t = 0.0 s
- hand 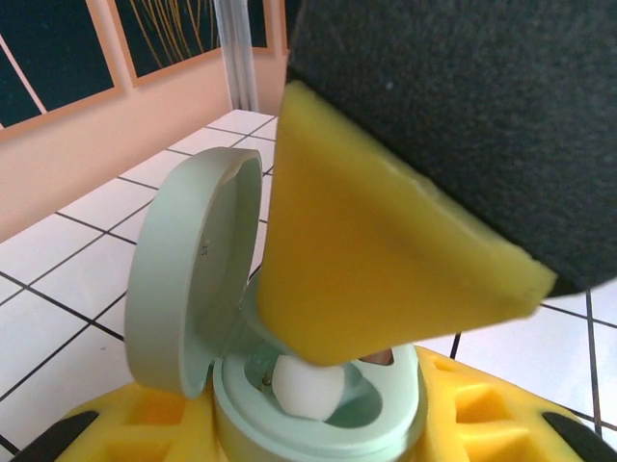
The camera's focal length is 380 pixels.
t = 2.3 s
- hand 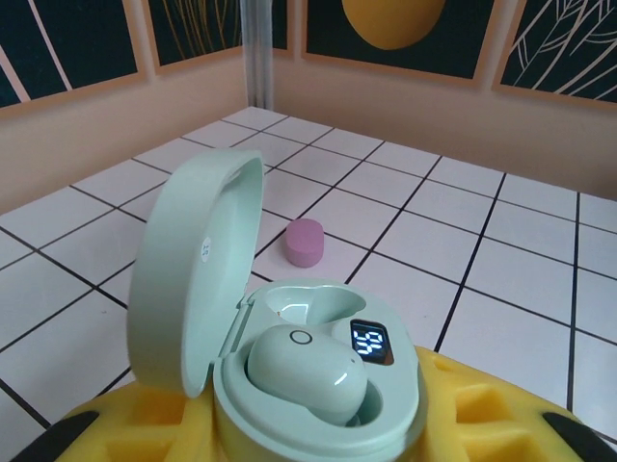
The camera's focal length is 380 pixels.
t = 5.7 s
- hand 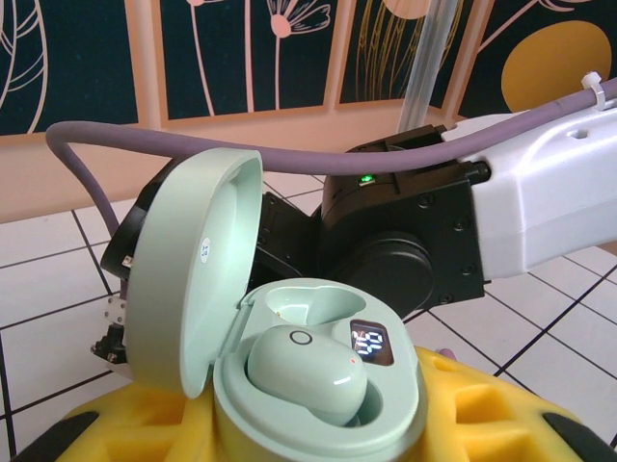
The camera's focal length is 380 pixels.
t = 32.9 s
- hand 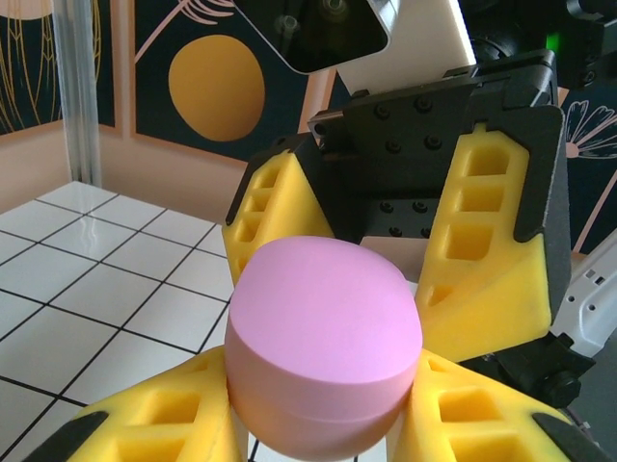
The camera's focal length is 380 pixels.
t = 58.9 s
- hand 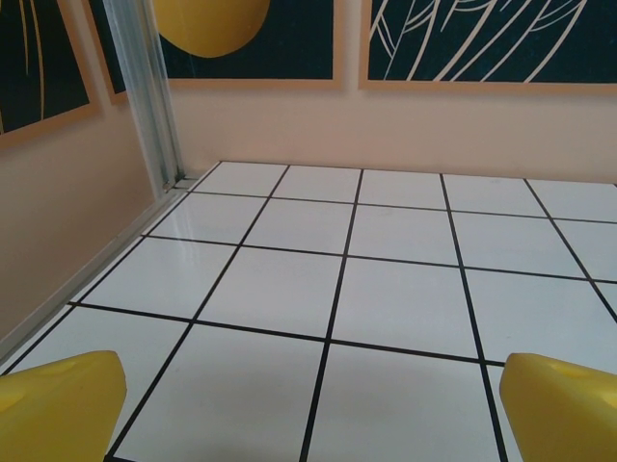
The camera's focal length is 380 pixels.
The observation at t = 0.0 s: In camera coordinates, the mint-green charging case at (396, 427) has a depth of 0.058 meters.
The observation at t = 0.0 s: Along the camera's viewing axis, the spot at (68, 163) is 0.506 meters out.
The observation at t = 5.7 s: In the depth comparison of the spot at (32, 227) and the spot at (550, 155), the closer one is the spot at (550, 155).
